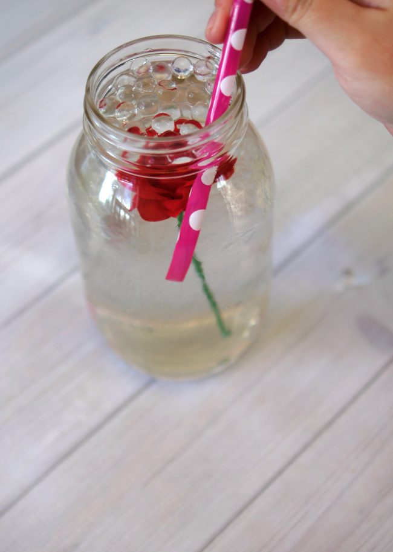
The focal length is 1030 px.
[request] For this image, determine the depth of the glass jar at (150, 241). Answer in inches.
[reply] 18.5
[request] 30 inches — is the jar mouth closer than that to the camera? Answer yes or no.
[reply] yes
[request] How far off is point (133, 258) from whoever took this picture (inches)?
[reply] 18.8
[request] Relative to point (106, 155), how far back does point (305, 147) sit (inches)?
[reply] 6.4
[request] I need to know: is the green rose stem over 10 inches from the camera? Answer yes or no.
[reply] yes
[request] depth from camera for point (159, 267)
Answer in inches.
[reply] 18.8
[request] Distance from the green rose stem at (207, 288) to the jar mouth at (148, 51) (inches)?
[reply] 4.5
